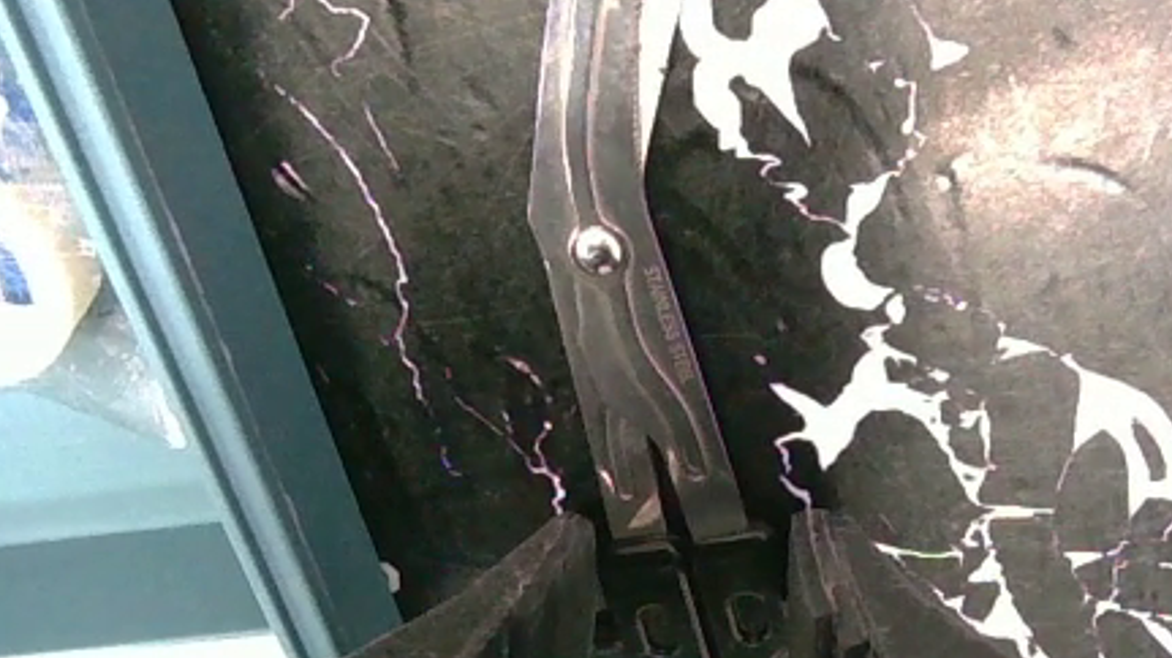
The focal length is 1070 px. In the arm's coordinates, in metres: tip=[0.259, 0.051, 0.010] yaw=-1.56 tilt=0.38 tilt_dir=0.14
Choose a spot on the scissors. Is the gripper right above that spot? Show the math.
Scissors: at (686, 629)
Spot straight below the gripper: (689, 530)
Gap right in the picture ≈ 0.000 m
Gap up in the picture ≈ -0.016 m
Picture right, in the arm's axes = (cos(yaw), sin(yaw)) = (cos(-1.56), sin(-1.56)) = (0.011, -1.000)
Picture up, in the arm's axes = (-sin(yaw), cos(yaw)) = (1.000, 0.011)
Move = gap right × picture right + gap up × picture up = 0.000 × (0.011, -1.000) + (-0.016) × (1.000, 0.011) = (-0.016, 0.000) m
New position = tip + move = (0.259, 0.051) + (-0.016, 0.000) = (0.243, 0.051) m
Length of the move = √((-0.016)² + 0.000²) = 0.016 m
Lined up (within 0.02 m)? 0.016 < 0.02, so yes
